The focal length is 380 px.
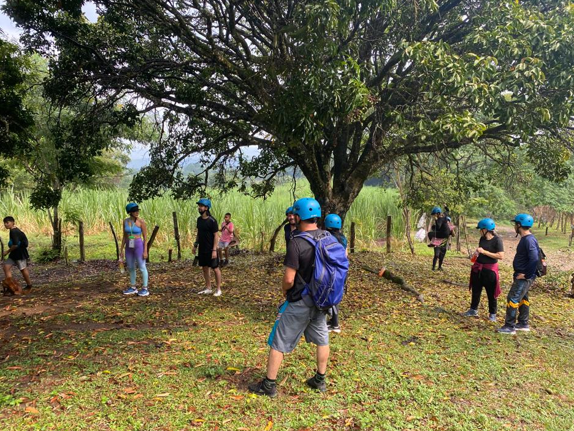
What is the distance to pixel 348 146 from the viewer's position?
9931 mm

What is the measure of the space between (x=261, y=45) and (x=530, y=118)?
5040 mm

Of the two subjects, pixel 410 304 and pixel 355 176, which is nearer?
pixel 410 304

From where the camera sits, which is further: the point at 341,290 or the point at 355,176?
the point at 355,176

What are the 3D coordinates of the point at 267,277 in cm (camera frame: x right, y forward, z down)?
(-44, 858, 141)

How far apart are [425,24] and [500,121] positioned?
238 centimetres

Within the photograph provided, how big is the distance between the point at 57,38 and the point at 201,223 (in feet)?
13.0

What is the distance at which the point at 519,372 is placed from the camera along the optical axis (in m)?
3.99

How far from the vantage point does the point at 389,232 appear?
12.6 metres

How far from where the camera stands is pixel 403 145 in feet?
26.1

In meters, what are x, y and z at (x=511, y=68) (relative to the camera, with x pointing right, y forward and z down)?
(3.18, 5.40, -2.08)

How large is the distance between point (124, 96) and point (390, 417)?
22.3 ft

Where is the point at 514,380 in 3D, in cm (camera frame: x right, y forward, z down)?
(230, 380, 167)

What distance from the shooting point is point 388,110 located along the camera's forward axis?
22.6 feet

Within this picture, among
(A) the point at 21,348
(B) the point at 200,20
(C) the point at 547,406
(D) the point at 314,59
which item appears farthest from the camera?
(B) the point at 200,20

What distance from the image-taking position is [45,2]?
5889 millimetres

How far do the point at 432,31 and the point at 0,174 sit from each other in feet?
26.4

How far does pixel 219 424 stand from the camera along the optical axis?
9.55ft

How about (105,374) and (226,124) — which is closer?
(105,374)

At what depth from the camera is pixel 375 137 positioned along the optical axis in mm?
7776

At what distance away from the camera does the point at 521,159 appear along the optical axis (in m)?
15.0

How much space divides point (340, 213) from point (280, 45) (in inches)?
144

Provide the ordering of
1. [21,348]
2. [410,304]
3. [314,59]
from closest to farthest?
[21,348] → [314,59] → [410,304]
